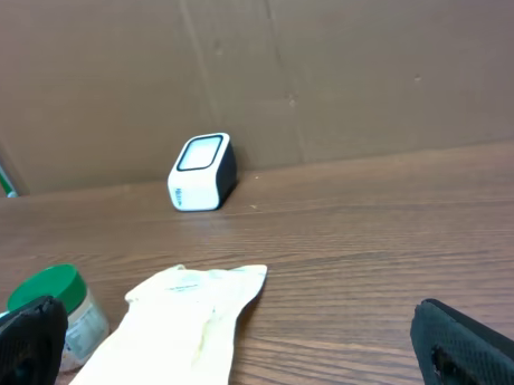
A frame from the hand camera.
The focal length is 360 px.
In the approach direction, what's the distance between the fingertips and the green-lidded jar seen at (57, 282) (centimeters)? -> That'd be 20cm.
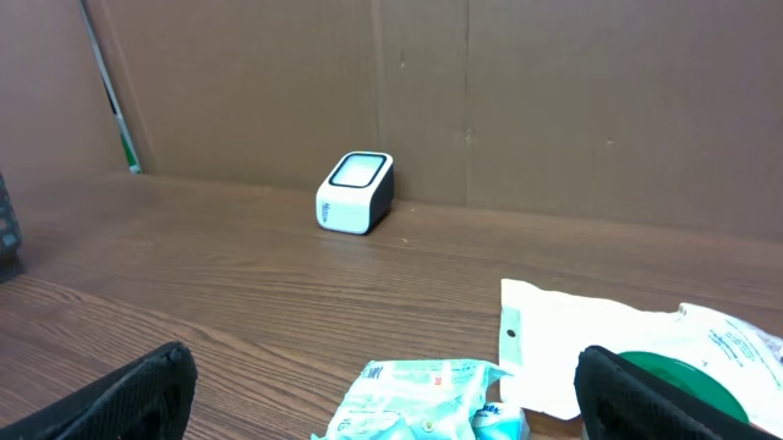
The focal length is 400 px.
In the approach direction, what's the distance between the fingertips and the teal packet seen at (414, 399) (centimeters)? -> That'd be 12cm.
